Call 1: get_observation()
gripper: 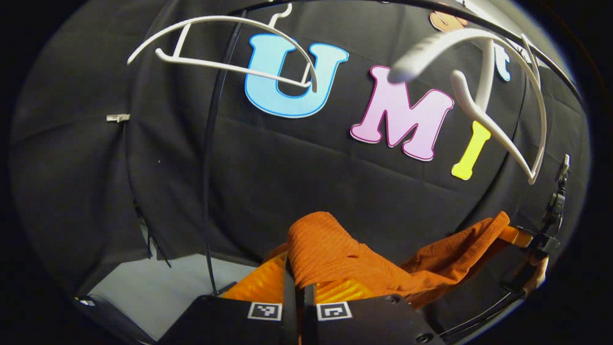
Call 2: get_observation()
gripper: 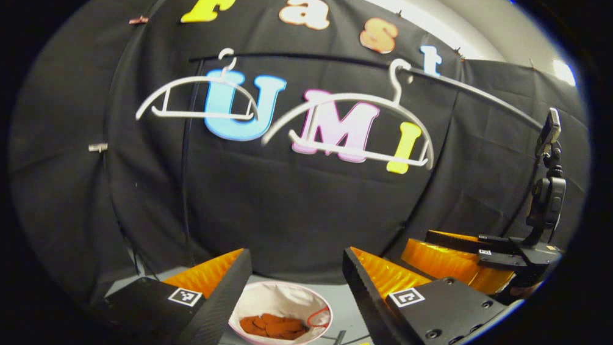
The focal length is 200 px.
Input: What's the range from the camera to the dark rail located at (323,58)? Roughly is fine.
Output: approx. 0.29 metres
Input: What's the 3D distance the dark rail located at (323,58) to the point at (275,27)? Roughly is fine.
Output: approx. 0.56 metres
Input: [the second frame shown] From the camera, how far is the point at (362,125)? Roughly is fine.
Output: approx. 0.79 metres
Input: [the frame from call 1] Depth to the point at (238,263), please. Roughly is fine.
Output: approx. 1.00 metres
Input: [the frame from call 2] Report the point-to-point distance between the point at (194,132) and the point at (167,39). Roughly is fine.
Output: approx. 0.54 metres
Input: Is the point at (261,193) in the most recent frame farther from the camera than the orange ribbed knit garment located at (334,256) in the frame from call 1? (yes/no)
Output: yes
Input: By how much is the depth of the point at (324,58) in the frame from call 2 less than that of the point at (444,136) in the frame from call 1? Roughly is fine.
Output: 0.29 metres
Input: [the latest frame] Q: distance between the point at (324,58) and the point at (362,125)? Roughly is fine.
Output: approx. 0.54 metres
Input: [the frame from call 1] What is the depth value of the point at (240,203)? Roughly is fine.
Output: approx. 0.74 metres
